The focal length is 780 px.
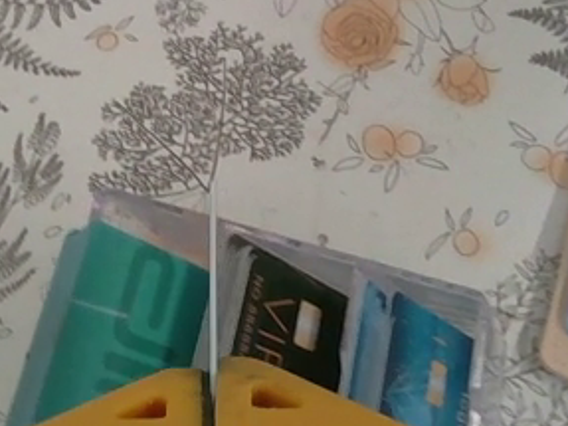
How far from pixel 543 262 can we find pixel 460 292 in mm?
59

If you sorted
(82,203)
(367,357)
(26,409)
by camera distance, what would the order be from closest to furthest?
(26,409) → (367,357) → (82,203)

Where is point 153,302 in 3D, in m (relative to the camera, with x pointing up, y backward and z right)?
(-0.021, -0.190, -0.032)

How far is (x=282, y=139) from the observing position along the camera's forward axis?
265 millimetres

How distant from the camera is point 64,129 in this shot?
26.1 centimetres

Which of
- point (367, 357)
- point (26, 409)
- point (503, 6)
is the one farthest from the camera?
point (503, 6)

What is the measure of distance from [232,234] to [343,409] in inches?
4.47

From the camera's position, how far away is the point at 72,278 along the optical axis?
0.176 m

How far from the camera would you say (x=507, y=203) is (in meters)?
0.263

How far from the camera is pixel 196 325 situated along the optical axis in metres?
0.198

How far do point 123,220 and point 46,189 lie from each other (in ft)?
0.259

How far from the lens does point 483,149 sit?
0.881ft

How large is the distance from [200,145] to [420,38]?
0.088 meters

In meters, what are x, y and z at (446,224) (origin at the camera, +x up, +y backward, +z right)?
(-0.003, -0.260, 0.051)

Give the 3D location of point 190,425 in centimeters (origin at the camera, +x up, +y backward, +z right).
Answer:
(-2.1, -7.9, -0.9)

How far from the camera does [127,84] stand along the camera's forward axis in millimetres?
267

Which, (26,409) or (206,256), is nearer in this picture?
(26,409)

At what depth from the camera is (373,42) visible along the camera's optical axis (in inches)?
10.95

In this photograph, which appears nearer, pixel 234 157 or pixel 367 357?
pixel 367 357

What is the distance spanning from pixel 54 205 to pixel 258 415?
18.9 cm

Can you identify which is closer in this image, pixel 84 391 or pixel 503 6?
pixel 84 391

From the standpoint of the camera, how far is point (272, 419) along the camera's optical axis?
79 mm

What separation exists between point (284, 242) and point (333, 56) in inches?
3.88
